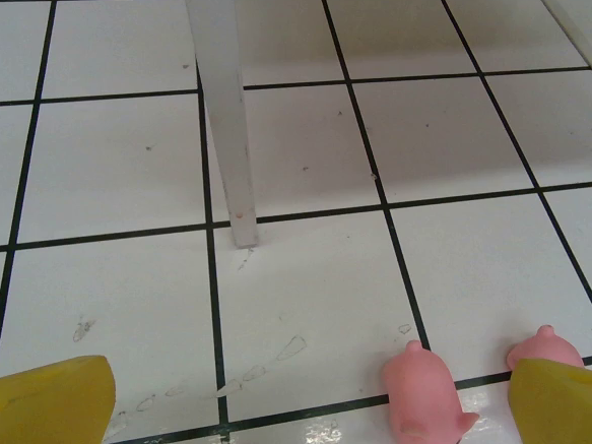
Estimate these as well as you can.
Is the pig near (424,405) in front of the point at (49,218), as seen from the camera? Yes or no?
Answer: yes
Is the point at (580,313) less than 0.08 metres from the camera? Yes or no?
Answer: no
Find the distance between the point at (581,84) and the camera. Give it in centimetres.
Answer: ~29.2 centimetres
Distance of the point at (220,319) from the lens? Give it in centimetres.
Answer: ~19.5 centimetres
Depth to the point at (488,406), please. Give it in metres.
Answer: ~0.183 metres
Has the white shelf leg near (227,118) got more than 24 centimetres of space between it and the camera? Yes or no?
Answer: no
